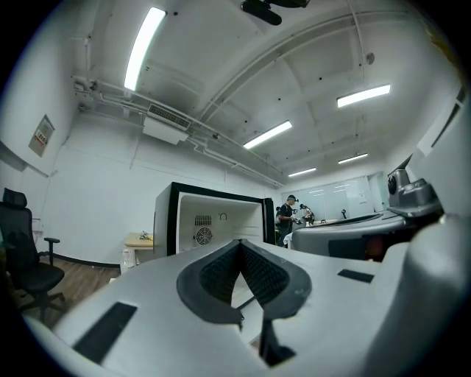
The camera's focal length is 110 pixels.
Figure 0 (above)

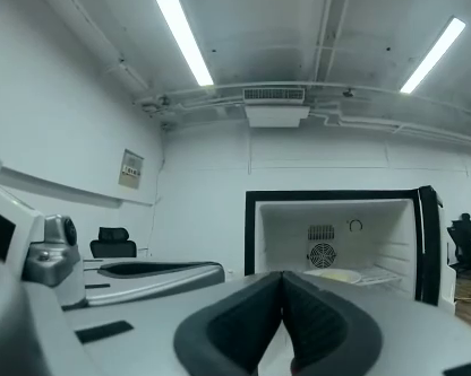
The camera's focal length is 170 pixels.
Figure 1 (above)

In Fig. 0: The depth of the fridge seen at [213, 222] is 0.53 m.
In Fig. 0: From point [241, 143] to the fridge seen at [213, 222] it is 3.40 m.
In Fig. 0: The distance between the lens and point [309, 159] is 4.36 m.
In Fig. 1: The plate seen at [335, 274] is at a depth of 0.35 m.
